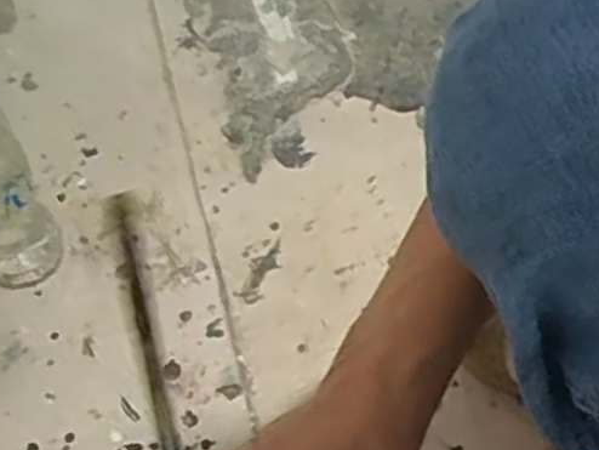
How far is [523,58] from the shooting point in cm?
21.2

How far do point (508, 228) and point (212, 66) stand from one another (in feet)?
1.98

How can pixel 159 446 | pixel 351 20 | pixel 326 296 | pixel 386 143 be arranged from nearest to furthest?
pixel 159 446 < pixel 326 296 < pixel 386 143 < pixel 351 20

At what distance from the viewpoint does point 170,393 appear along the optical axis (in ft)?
2.00

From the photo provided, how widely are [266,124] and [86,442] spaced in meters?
0.30

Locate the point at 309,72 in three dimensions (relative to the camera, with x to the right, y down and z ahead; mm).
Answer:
(10, -136, 770)

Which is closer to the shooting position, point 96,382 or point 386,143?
point 96,382

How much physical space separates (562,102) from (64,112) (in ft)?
2.01

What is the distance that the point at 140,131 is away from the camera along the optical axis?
74.6cm

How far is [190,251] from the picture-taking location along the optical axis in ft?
2.22

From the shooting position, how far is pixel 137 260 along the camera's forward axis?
67.2 centimetres

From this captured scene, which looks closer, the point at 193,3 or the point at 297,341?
the point at 297,341

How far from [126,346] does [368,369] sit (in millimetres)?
348

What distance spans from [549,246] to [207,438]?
16.97 inches

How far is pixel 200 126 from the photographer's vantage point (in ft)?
2.48

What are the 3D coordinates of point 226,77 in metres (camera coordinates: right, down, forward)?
(-0.065, -0.131, 0.772)

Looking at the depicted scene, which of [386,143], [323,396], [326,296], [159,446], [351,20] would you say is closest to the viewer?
[323,396]

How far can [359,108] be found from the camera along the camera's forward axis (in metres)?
0.76

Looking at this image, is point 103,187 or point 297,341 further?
point 103,187

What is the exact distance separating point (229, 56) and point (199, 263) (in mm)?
211

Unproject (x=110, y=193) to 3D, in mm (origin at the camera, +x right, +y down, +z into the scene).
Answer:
(-154, -25, 710)

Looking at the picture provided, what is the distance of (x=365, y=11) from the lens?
0.82 meters

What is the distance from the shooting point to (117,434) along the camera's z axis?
0.60 meters
